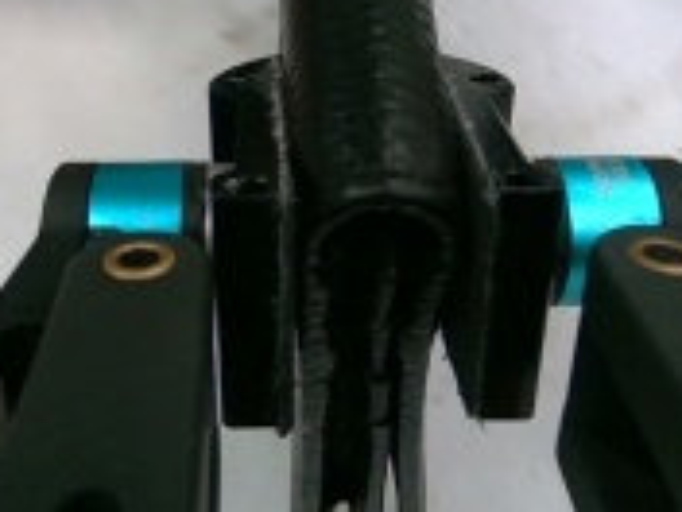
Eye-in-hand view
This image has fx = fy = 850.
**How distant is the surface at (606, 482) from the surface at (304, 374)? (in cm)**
3.4 centimeters

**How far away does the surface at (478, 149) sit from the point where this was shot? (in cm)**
9.3 centimeters

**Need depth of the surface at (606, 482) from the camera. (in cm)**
7.9 centimeters

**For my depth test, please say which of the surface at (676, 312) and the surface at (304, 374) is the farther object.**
the surface at (304, 374)

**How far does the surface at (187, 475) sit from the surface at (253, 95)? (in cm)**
5.9 centimeters

